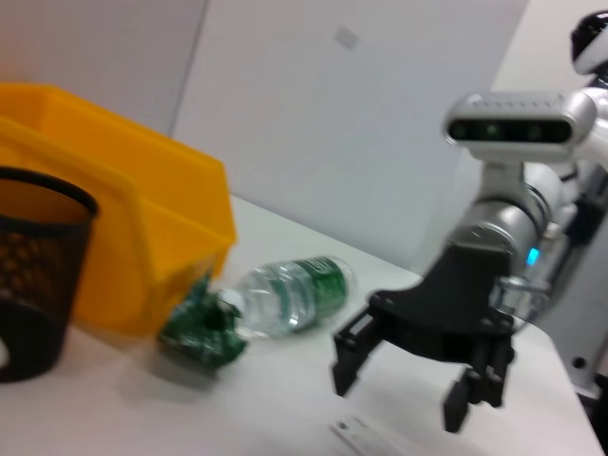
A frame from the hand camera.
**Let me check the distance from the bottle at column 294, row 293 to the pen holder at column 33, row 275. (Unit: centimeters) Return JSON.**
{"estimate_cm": 22.9}

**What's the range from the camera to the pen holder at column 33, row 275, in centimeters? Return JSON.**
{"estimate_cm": 32.9}

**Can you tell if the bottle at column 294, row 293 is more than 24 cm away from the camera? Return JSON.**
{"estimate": true}

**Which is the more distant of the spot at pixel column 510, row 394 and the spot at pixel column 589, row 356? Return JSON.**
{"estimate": "spot at pixel column 589, row 356"}

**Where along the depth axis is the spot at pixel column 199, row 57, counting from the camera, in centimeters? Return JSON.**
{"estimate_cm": 83.0}

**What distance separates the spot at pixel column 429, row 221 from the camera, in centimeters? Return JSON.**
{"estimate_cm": 82.8}

